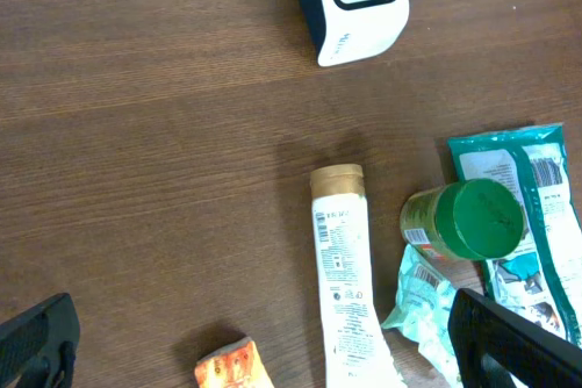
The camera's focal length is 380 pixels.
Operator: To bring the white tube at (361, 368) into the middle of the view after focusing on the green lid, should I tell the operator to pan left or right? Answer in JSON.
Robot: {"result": "left"}
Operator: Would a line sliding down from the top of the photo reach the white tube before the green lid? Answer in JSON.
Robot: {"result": "no"}
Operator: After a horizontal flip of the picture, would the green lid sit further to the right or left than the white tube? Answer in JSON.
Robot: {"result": "left"}
